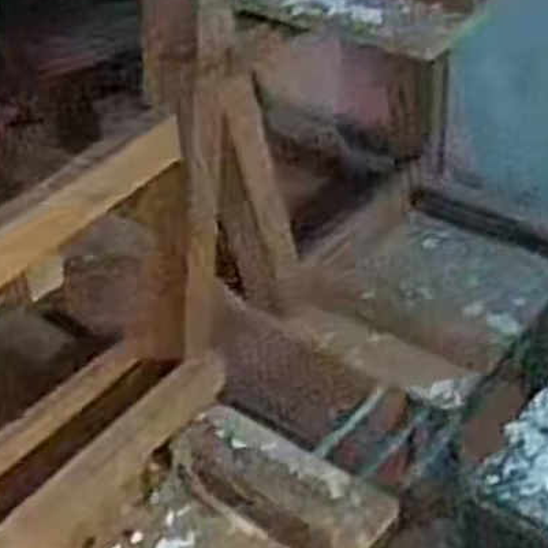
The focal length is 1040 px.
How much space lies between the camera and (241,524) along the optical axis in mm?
853

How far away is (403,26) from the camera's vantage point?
0.747 metres

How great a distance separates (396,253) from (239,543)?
399 mm

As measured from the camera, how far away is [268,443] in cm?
94.3

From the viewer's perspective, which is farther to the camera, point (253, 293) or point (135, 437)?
point (253, 293)

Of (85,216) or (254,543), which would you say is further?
(254,543)

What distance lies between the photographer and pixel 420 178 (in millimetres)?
1121

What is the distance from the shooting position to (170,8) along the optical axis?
2.363 feet

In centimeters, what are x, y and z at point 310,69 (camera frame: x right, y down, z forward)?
(4.7, -26.5, 135.2)

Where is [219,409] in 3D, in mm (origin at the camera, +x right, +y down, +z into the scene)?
(-49, 121, 926)

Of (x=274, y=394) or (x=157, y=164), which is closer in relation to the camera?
(x=157, y=164)

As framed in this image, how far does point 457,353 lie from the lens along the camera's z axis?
1.018 metres

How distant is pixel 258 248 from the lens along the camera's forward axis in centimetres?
102.2

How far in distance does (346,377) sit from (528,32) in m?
0.442

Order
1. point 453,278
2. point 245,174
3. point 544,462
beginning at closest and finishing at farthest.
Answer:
point 544,462 → point 245,174 → point 453,278

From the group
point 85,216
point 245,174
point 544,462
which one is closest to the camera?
point 85,216

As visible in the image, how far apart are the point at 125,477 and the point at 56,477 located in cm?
6.1

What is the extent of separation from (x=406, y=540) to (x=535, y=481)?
2.694ft

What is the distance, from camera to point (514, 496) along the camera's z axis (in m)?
0.805

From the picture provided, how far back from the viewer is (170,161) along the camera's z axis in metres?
0.762

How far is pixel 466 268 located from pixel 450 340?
106 mm

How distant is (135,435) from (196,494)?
0.072m

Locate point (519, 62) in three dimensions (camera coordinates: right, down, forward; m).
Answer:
(0.276, -0.238, 1.179)
